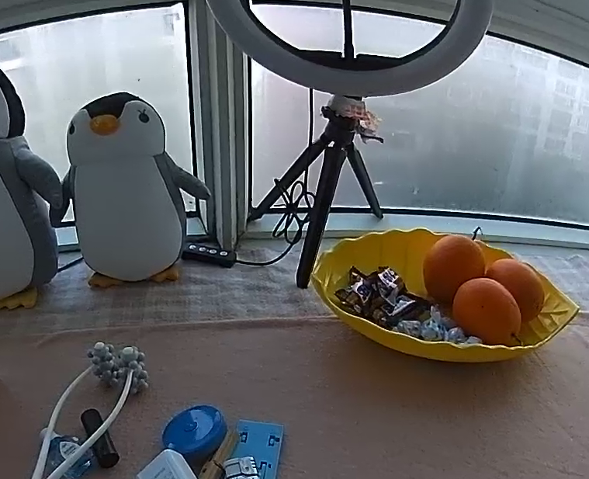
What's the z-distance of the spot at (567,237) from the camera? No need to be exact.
29 inches
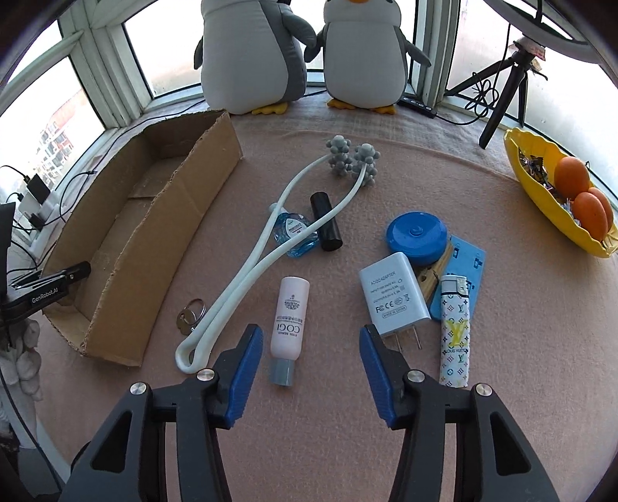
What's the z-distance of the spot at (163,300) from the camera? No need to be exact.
7 inches
